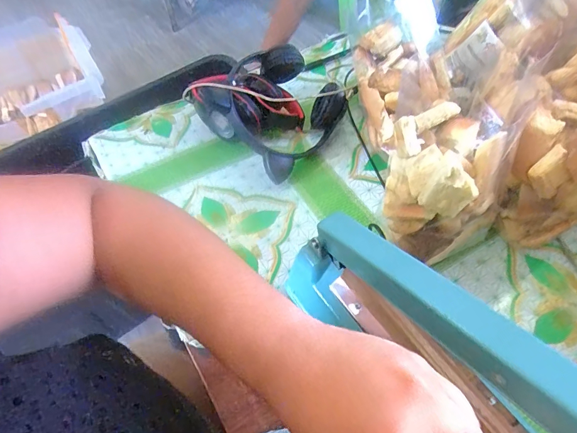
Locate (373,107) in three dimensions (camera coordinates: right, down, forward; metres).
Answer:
(0.109, -0.139, 0.493)

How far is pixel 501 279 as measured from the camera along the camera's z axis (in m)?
0.450

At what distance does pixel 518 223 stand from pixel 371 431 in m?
0.363

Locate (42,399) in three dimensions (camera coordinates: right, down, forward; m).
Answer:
(-0.114, 0.085, 0.179)

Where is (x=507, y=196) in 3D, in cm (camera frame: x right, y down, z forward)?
(24.0, -2.2, 42.3)

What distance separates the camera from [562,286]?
1.436 feet

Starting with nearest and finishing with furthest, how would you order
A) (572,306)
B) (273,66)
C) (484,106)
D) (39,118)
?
(572,306), (484,106), (273,66), (39,118)

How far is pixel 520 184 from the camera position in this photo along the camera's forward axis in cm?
40.6

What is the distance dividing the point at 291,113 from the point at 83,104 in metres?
0.750

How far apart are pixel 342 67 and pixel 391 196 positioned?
0.369m

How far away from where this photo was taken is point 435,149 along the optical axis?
36.7 centimetres

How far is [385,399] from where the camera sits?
0.519 ft

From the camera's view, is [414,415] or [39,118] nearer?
[414,415]

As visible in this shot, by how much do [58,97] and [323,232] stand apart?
0.937 metres

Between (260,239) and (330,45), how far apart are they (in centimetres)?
44.8

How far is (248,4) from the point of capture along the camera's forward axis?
2.037m

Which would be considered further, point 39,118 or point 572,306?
point 39,118

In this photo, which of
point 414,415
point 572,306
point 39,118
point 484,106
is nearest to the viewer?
point 414,415

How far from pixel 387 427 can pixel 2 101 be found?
1519mm

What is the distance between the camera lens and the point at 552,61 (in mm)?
449

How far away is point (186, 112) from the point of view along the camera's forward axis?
0.637 metres

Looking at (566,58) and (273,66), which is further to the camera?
(273,66)

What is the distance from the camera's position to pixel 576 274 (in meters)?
0.444
